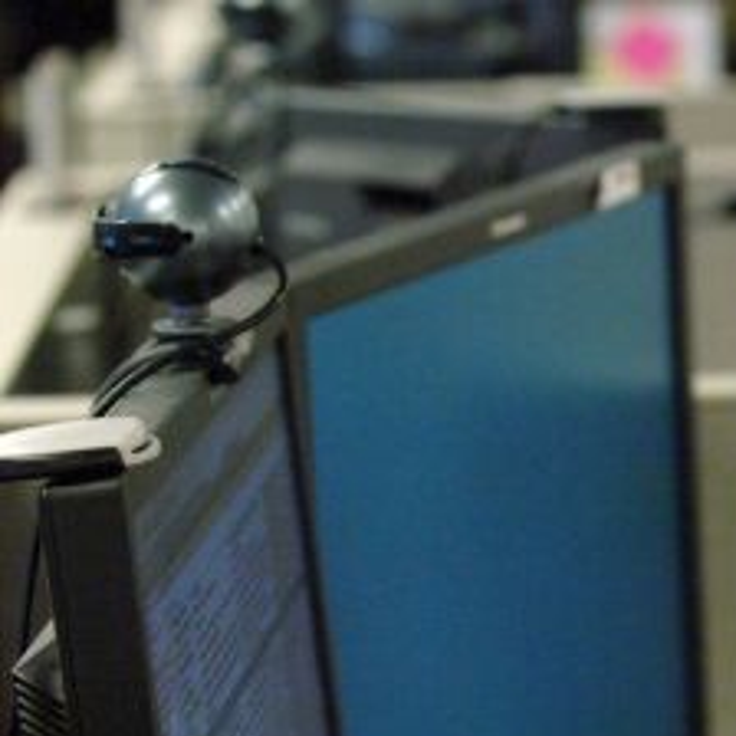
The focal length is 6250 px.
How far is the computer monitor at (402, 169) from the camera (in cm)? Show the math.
Edge pixels: (266, 236), (659, 108)
True span: about 20.9 cm
Apparent span = sqrt((659 - 266)^2 + (236 - 108)^2) = 413 px
Distance from the camera = focal length * true span / apparent span = 6250 * 20.9 / 413 = 316.3 cm
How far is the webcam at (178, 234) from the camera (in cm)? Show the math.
Edge pixels: (93, 234), (262, 234)
True span: about 6.2 cm
Apparent span = 262 - 93 = 169 px
Distance from the camera = focal length * true span / apparent span = 6250 * 6.2 / 169 = 229.3 cm
